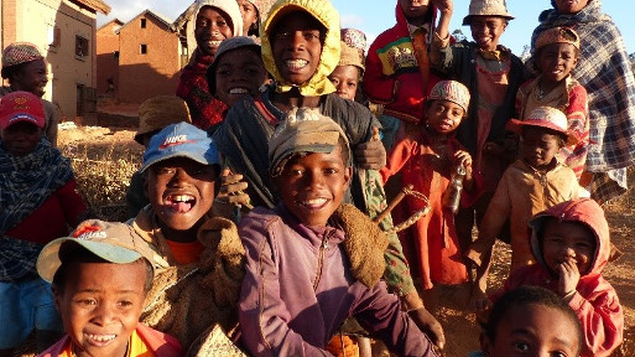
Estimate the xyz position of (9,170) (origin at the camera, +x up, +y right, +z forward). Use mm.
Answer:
(41, -1590, 3065)

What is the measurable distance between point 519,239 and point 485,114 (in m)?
0.77

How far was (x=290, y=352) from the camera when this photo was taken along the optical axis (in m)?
1.94

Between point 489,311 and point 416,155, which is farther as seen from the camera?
point 416,155

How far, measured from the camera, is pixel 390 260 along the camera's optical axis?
254 cm

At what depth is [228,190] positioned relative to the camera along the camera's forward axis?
2306mm

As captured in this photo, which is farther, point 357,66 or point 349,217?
point 357,66

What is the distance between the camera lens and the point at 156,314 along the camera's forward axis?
2192 millimetres

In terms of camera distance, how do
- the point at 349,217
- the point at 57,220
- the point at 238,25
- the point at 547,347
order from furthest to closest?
1. the point at 238,25
2. the point at 57,220
3. the point at 349,217
4. the point at 547,347

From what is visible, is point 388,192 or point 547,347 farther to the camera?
point 388,192

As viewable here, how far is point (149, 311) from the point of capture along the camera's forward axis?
219 centimetres

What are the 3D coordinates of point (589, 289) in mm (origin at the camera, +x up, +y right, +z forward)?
(-438, 1075, 2474)

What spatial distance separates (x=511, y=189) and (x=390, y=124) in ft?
2.42

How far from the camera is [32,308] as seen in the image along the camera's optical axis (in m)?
3.01

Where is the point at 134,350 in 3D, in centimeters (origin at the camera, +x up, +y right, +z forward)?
(-57, -61, 201)

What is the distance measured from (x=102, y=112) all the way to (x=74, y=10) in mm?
3613

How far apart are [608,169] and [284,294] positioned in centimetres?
260

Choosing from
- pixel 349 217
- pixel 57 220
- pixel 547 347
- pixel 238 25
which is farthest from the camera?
pixel 238 25

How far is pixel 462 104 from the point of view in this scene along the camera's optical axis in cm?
330

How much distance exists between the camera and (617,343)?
2.35 metres

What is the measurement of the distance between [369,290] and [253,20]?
277 centimetres

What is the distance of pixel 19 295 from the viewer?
9.86 feet

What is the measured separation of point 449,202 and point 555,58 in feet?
3.26
